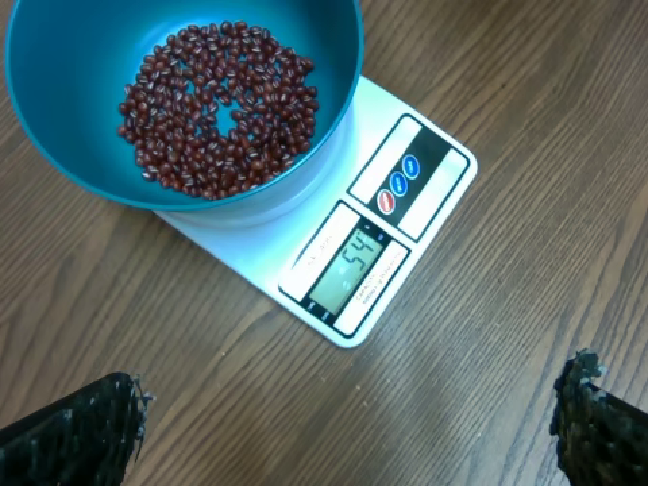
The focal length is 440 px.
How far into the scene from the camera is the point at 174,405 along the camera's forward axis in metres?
0.277

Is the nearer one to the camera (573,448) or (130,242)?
(573,448)

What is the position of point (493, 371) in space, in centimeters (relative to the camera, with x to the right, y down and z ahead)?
(10.8, 8.2, 27.2)

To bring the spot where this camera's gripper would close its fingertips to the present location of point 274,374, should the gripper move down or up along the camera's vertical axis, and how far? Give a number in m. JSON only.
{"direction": "down", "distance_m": 0.049}

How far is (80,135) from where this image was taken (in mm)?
237

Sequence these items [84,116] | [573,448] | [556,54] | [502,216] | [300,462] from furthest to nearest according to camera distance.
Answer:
[556,54], [502,216], [300,462], [84,116], [573,448]

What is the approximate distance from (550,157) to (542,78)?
0.061m

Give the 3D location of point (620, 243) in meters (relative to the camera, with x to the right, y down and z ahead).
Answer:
(0.201, 0.000, 0.283)

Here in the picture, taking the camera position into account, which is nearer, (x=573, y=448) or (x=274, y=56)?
(x=573, y=448)

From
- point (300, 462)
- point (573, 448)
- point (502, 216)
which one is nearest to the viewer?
point (573, 448)

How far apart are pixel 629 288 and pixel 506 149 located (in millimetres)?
124

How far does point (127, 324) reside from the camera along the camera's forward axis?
11.34 inches

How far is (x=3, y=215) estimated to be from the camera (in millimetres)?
306

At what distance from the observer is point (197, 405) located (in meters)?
0.276

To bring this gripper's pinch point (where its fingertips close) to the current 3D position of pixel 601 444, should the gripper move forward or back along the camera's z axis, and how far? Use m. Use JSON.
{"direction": "back", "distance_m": 0.017}

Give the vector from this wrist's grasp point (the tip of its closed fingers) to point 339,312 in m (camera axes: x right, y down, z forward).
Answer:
(0.004, 0.008, 0.171)

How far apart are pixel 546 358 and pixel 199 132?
258 mm

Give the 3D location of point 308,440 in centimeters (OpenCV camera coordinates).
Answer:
(-0.9, 12.2, 26.9)

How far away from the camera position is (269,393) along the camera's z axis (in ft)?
0.904

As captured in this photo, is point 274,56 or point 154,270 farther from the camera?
point 154,270

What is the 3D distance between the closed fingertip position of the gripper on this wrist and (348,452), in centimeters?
19.6

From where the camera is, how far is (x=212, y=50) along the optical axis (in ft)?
0.903

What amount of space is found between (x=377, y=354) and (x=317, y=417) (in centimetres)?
5.3

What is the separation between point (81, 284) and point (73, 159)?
0.361 feet

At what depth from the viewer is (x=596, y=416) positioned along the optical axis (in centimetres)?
8.0

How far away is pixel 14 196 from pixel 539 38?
388 millimetres

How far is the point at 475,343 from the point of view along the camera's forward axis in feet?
0.903
